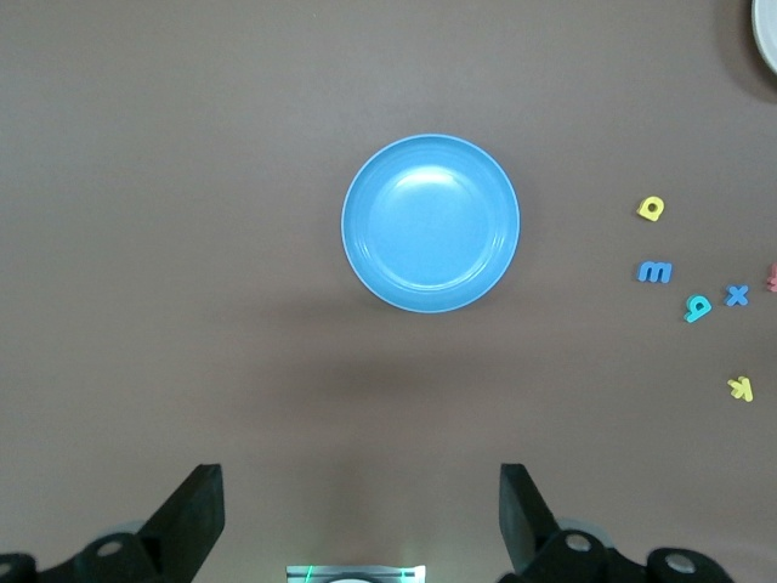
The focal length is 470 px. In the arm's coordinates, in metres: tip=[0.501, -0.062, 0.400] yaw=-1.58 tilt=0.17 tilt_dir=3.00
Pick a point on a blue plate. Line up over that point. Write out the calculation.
Blue plate: at (430, 209)
Spot straight below the gripper: (390, 264)
Error right in the picture ≈ 0.046 m
Error up in the picture ≈ 0.061 m
Picture right, in the arm's axes = (cos(yaw), sin(yaw)) = (cos(-1.58), sin(-1.58)) = (-0.009, -1.000)
Picture up, in the arm's axes = (-sin(yaw), cos(yaw)) = (1.000, -0.009)
Move = error right × picture right + error up × picture up = 0.046 × (-0.009, -1.000) + 0.061 × (1.000, -0.009) = (0.061, -0.047) m
New position = tip + move = (0.501, -0.062) + (0.061, -0.047) = (0.562, -0.109) m
Distance to move = √(0.061² + (-0.047)²) = 0.077 m
Already lined up (within 0.02 m)? 0.077 ≥ 0.02, so no
